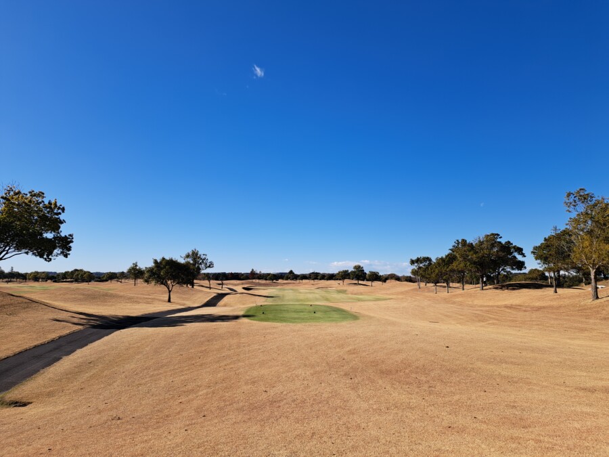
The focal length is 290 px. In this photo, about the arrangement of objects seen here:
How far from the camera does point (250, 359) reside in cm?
1394

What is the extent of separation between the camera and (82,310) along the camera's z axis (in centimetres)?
3431

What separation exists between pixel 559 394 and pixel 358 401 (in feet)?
20.9

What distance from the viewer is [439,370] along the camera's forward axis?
38.6 feet

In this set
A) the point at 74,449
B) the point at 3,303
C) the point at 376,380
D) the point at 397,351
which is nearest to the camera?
the point at 74,449

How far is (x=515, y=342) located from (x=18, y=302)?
141ft

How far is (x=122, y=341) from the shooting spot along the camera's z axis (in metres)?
18.3

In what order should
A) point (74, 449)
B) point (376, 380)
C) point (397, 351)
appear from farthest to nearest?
1. point (397, 351)
2. point (376, 380)
3. point (74, 449)

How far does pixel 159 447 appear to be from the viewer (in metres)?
6.78

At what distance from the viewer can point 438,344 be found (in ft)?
52.1

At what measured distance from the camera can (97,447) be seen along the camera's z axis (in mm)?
6965

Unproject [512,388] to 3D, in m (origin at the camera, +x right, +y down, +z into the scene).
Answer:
(7.03, 5.39, 9.96)

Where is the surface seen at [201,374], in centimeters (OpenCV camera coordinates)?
(-423, 603, 1216)

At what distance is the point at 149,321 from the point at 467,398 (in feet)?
89.5

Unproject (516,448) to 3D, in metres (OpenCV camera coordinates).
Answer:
(4.58, 4.75, 6.36)

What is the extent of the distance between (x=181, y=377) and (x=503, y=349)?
51.7 ft

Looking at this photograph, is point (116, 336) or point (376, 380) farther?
point (116, 336)

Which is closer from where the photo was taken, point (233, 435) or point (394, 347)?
point (233, 435)

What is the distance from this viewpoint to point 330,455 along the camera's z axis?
6297mm

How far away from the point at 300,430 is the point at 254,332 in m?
13.2

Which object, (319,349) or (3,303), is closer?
(319,349)

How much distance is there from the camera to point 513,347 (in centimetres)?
1575

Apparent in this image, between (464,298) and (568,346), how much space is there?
137 feet
